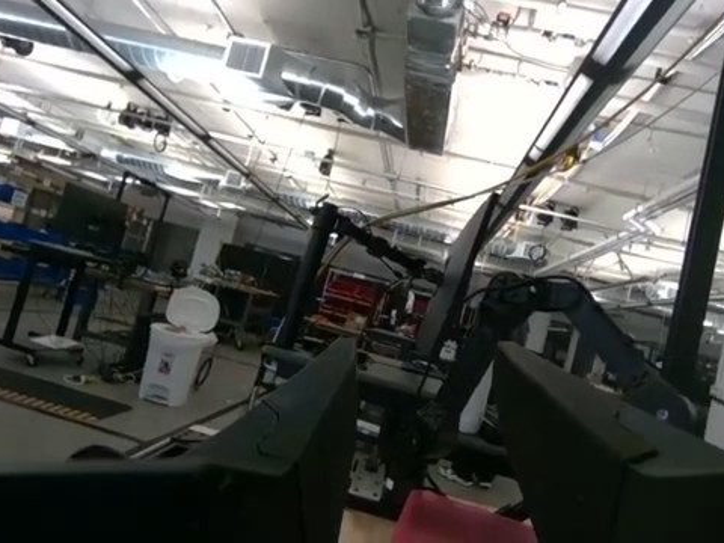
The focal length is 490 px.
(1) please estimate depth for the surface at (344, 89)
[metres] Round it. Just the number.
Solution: 3.3
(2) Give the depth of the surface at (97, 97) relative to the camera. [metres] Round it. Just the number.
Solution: 4.7
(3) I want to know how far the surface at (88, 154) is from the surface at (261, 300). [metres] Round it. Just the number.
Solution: 2.4
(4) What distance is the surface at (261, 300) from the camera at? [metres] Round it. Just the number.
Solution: 5.0
